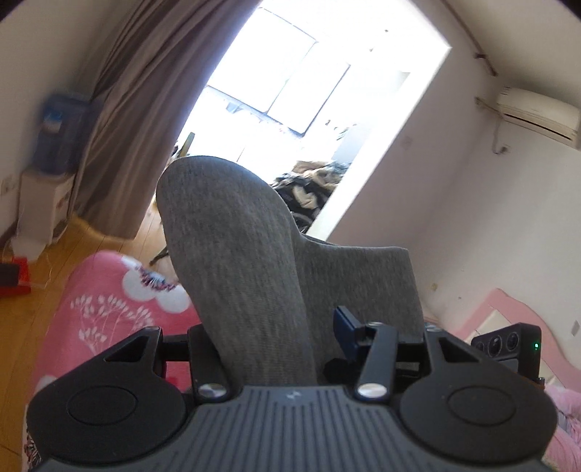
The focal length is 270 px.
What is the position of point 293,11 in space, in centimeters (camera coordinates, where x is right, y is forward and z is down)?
(2.6, 221.3, -261.1)

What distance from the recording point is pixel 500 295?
1.297 meters

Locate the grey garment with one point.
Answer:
[246, 275]

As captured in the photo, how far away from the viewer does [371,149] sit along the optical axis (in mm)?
1846

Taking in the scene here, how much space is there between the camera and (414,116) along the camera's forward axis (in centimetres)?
163.6

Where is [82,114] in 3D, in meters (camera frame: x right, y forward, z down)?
(-0.968, 0.889, -0.615)

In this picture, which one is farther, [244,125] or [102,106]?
[244,125]

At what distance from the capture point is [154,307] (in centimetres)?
58.8

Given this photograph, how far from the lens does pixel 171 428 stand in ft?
0.147

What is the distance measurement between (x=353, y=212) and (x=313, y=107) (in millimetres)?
1927

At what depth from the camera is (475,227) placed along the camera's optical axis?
5.501 feet

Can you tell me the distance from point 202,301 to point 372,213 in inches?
76.64

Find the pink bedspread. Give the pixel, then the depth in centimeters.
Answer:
(108,309), 49.4 centimeters

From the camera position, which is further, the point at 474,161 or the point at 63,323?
the point at 474,161

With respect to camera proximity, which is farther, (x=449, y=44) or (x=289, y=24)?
(x=289, y=24)

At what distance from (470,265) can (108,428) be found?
204.4cm

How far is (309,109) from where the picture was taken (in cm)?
309.5

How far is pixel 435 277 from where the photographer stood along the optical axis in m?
1.835

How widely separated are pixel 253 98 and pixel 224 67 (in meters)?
0.528
